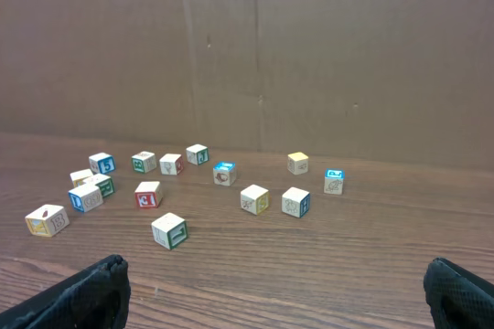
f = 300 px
If this image had been mistakenly mirrored left-to-right, on which side of the hammer-print cube at (x=149, y=191) would the pale hammer-printed wooden cube at (x=47, y=219) appear, right or left? Format: JSON
=> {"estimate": "right"}
Would a leftward swipe starting at the pale hammer-printed wooden cube at (x=47, y=219), as seen by the camera, head toward the hammer-print cube at (x=149, y=191)? Format: JSON
=> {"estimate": "no"}
